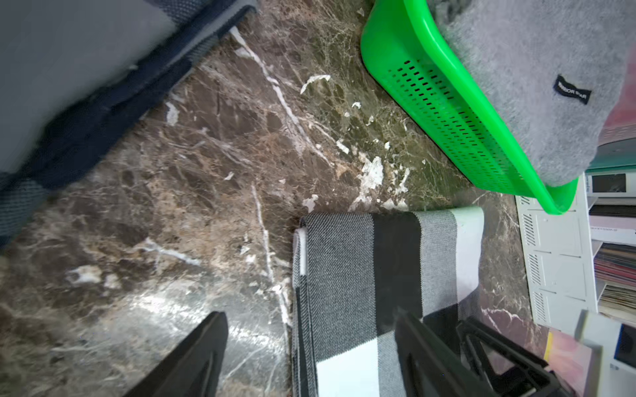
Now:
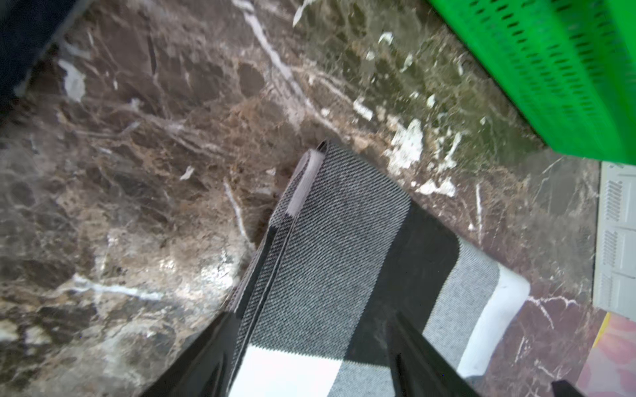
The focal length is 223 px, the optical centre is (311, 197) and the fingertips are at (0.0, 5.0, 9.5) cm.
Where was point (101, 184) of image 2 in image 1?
[176, 177]
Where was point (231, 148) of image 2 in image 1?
[258, 163]
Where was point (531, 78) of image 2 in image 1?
[447, 135]
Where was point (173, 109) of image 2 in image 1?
[226, 135]
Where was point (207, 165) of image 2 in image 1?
[242, 172]
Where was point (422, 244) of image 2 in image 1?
[394, 237]
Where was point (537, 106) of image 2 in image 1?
[456, 154]
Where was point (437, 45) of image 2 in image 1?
[389, 111]
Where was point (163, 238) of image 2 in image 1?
[208, 219]
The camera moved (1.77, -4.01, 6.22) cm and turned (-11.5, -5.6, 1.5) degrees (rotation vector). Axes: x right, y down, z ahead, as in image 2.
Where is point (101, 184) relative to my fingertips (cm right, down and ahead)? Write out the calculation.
Match in image 1: (176, 177)
Lens distortion: small
Corrected for the turn = (176, 177) rotated by (11.5, 5.6, -1.5) degrees = (199, 136)
Shift in x = 199 - 101 = 98 px
Pixels from centre = 199 - 311 = -112 px
Depth = (focal length * move right - pixels from centre * move ahead) / shift = (223 * 1.77 - (-112) * 6.22) / 98 = (394.71 - (-696.64)) / 98 = 1091.35 / 98 = 11.1 cm
Right of the camera = (x - centre x) * depth / focal length = (101 - 311) * 11.1 / 223 = -10.5 cm
Down from the camera = (y - centre y) * depth / focal length = (184 - 197) * 11.1 / 223 = -0.6 cm
Offset = (right, down, depth) - fingertips = (-10.5, -0.6, 11.1) - (0.0, 5.0, 9.5) = (-10.5, -5.6, 1.6) cm
Would closing now pinch that exact spot? no
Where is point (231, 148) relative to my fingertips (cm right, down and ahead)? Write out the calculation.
Match in image 1: (258, 163)
Lens distortion: small
Corrected for the turn = (258, 163) rotated by (11.5, 5.6, -1.5) degrees = (277, 117)
Shift in x = 277 - 231 = 46 px
Pixels from centre = 277 - 311 = -34 px
Depth = (focal length * move right - pixels from centre * move ahead) / shift = (223 * 1.77 - (-34) * 6.22) / 46 = (394.71 - (-211.48)) / 46 = 606.19 / 46 = 13.2 cm
Right of the camera ≈ -4.8 cm
Down from the camera ≈ -2.7 cm
Offset = (right, down, depth) - fingertips = (-4.8, -2.7, 13.2) - (0.0, 5.0, 9.5) = (-4.8, -7.7, 3.7) cm
Would closing now pinch that exact spot? no
